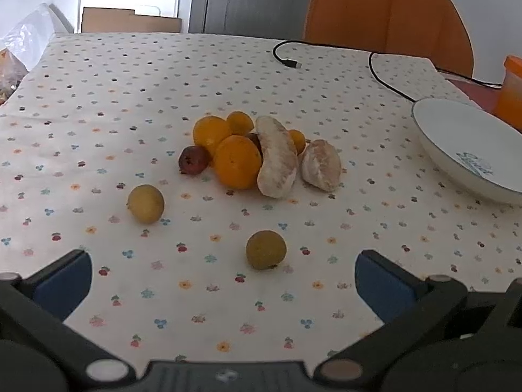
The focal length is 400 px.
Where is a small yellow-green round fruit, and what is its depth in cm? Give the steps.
Position in the image: (144, 200)
Endpoints: (132, 189), (160, 217)
Span in pixels = √((160 − 132)² + (217 − 189)²) = 40 px
Real span ≈ 2.8 cm
Depth = focal length × real span ÷ span in pixels = 400 × 2.8 ÷ 40 = 28.0 cm
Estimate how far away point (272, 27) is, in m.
1.849
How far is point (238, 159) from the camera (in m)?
0.317
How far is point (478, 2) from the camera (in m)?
1.121
